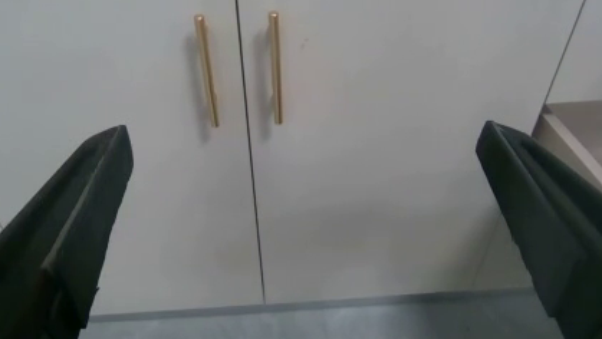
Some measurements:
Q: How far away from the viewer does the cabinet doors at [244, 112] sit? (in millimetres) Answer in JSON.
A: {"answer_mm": 629}
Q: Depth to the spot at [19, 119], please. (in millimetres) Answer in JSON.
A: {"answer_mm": 594}
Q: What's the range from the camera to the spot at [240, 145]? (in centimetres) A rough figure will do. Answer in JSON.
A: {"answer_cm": 66}
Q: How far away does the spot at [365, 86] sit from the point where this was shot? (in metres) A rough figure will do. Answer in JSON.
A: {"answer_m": 0.62}
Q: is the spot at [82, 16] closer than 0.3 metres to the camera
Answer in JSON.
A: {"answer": false}
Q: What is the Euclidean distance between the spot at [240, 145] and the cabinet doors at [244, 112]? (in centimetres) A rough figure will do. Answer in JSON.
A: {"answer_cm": 6}
